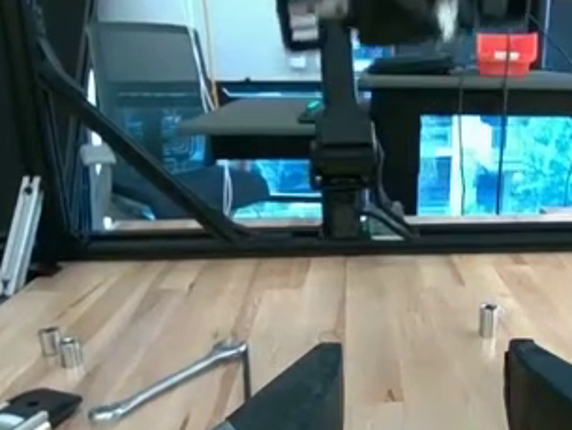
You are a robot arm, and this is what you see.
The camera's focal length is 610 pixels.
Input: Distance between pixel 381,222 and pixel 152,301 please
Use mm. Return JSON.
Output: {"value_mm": 293}
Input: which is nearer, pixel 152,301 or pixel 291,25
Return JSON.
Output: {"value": "pixel 291,25"}
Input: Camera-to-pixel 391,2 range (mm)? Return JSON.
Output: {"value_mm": 392}
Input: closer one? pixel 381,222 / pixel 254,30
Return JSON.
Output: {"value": "pixel 381,222"}
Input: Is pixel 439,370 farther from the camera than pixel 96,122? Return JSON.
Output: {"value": false}
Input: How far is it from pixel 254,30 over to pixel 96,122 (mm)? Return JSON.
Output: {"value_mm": 2462}
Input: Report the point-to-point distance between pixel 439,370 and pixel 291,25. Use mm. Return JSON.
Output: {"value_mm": 283}
